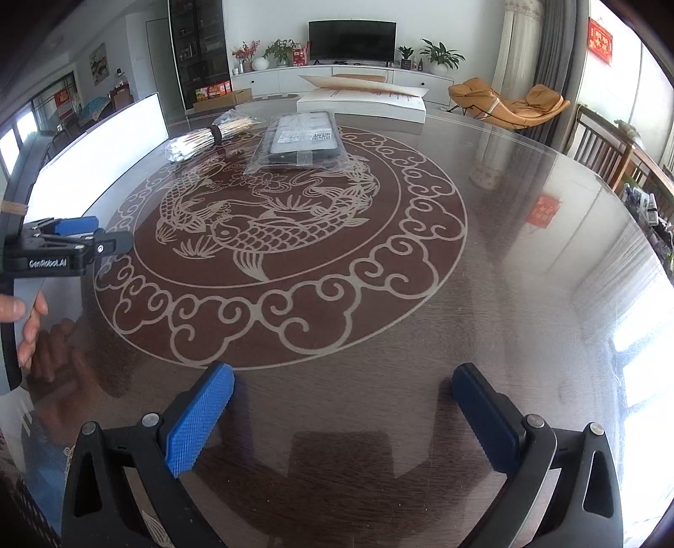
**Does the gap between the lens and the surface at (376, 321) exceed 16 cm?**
no

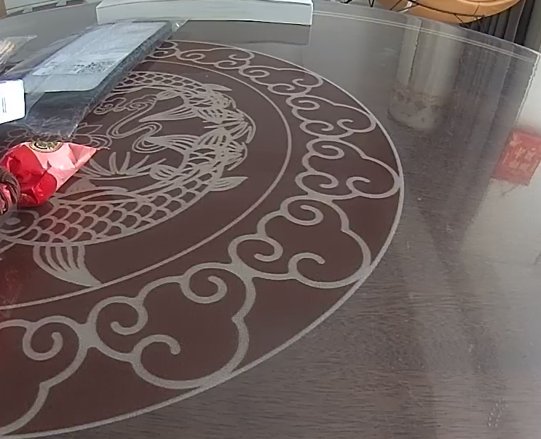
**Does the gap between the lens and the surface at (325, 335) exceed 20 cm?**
no

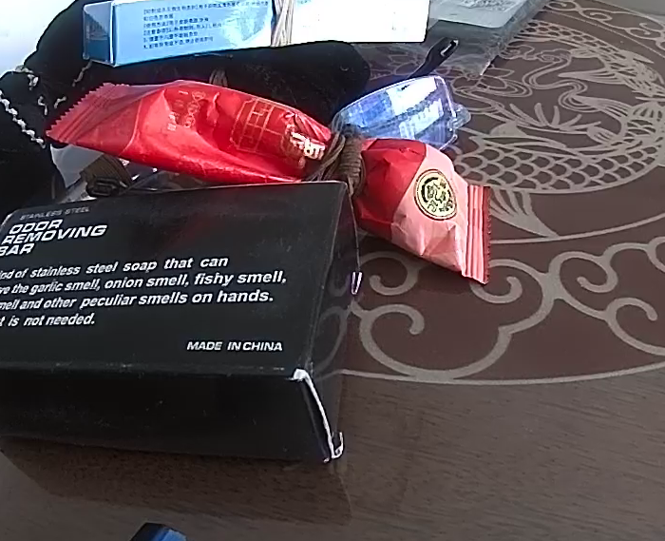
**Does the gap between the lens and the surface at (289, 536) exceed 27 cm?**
no

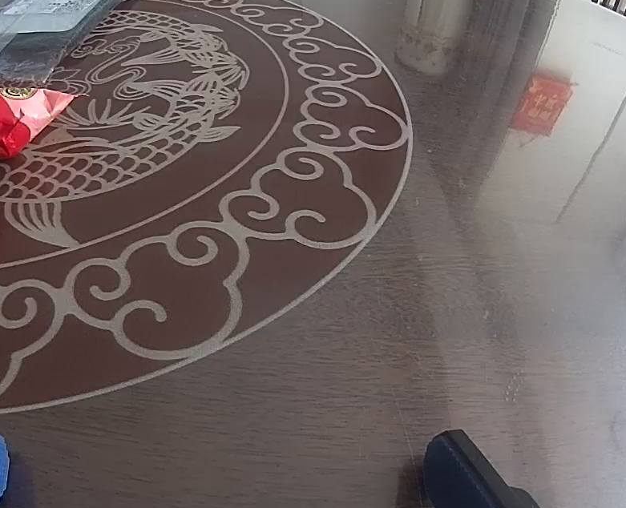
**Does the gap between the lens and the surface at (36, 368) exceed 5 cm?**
yes

